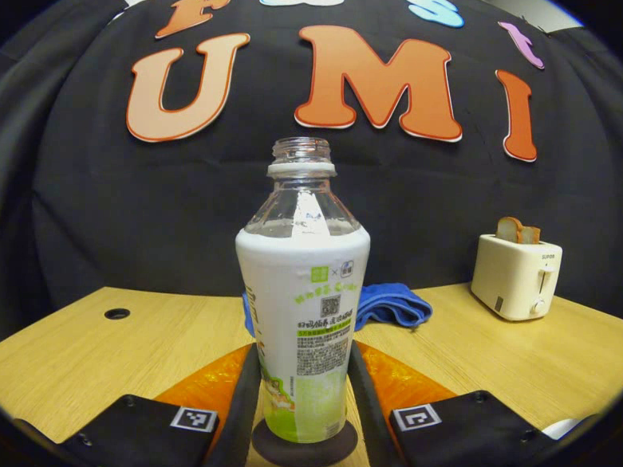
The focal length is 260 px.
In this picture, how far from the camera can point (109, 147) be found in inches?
14.60

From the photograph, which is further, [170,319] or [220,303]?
[220,303]

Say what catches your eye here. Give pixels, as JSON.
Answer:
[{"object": "uncapped water bottle", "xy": [302, 292]}]

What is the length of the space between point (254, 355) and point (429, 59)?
612 millimetres

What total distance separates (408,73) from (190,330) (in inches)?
24.86

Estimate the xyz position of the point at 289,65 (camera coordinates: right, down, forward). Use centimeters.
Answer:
(-3.5, -34.7, 36.9)

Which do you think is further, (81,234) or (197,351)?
(81,234)

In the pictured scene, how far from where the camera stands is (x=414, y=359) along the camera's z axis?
258 millimetres

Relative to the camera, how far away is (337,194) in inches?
16.73

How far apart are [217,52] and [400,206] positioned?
0.505 metres

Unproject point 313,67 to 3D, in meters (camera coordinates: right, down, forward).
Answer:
(0.008, -0.339, 0.368)

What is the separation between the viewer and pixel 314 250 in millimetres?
75

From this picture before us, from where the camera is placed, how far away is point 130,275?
1.444 ft

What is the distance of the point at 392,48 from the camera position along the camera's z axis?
0.366 meters

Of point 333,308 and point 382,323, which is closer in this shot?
point 333,308

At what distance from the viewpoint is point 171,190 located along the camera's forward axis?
1.321 ft

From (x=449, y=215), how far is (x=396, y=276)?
6.94 inches

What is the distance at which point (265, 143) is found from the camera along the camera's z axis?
0.396 m
